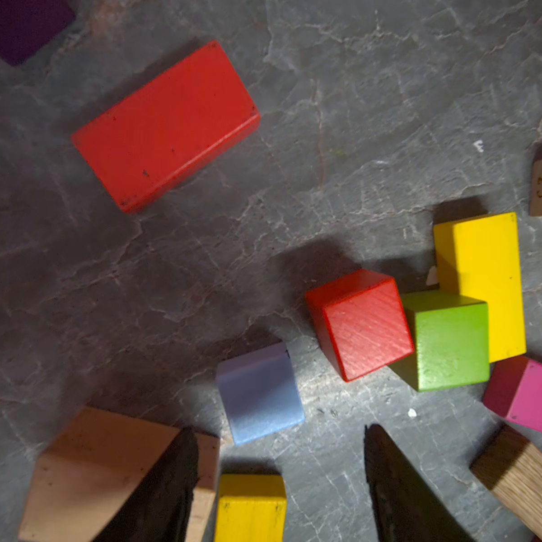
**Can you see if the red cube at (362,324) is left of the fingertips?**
No.

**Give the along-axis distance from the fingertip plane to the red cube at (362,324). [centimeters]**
2.7

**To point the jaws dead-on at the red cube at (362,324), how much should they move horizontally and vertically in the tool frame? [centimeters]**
right: 2.9 and up: 2.2

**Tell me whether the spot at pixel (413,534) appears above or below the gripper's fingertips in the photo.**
Below.

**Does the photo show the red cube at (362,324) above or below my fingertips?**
Above.

